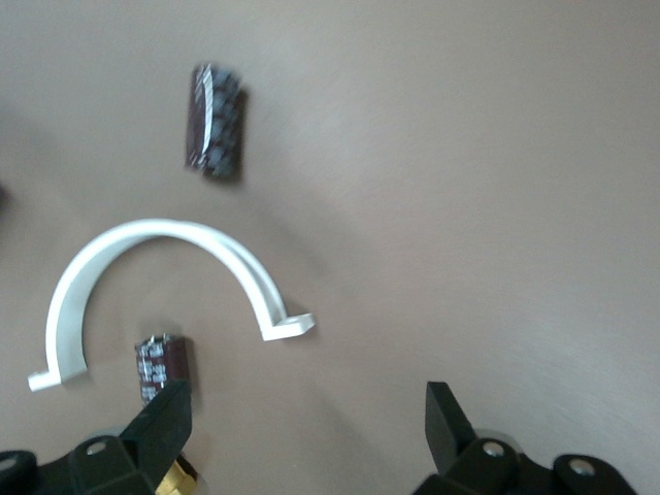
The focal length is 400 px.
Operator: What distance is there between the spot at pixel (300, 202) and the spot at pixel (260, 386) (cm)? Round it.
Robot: 13 cm
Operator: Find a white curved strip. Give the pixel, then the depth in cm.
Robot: (157, 228), 26 cm
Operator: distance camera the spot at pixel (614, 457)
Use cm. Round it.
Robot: 24 cm
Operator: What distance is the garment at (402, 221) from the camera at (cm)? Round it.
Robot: not in this picture
